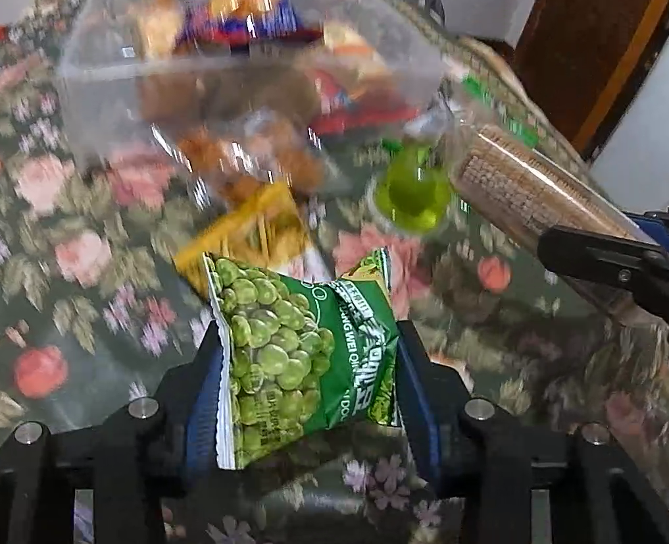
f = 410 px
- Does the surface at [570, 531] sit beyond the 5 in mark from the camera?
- no
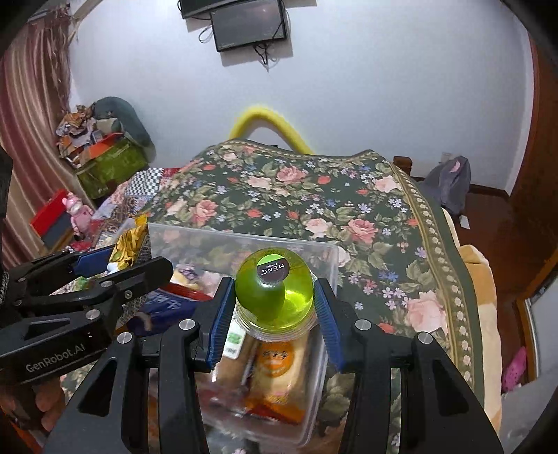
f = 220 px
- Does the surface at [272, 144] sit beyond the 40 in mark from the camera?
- yes
